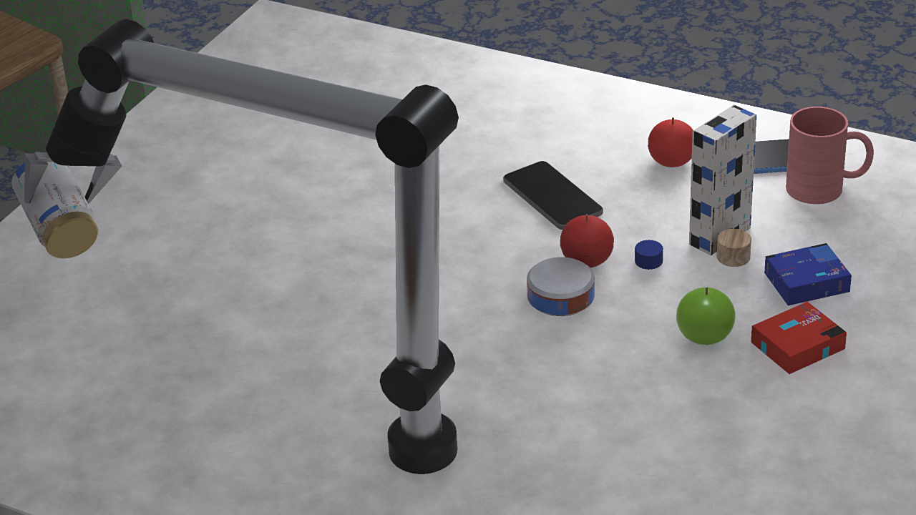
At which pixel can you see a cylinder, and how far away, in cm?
(733, 247), 251.6 cm

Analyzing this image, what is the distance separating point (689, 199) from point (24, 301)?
2.908 feet

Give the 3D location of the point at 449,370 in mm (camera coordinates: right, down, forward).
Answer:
(-9, 126, 2204)

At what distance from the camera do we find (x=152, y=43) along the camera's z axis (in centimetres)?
219.3

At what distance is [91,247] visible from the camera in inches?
103.50

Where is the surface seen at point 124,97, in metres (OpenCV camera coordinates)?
(-0.684, -0.328, 4.059)

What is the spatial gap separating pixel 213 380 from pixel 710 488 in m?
0.617

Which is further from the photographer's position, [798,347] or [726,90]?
[726,90]

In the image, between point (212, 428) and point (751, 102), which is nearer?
point (212, 428)

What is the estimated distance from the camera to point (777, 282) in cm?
248.1

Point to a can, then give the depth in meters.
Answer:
(560,286), 2.458 meters

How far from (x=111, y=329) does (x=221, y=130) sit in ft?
1.531

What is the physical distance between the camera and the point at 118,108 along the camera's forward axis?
2278 millimetres

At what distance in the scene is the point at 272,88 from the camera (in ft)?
6.805

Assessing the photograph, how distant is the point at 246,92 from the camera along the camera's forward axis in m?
2.094

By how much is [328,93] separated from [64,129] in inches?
15.10

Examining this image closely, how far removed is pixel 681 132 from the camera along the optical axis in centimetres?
268.7

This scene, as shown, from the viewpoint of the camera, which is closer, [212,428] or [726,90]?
[212,428]

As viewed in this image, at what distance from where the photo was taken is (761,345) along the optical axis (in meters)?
2.389
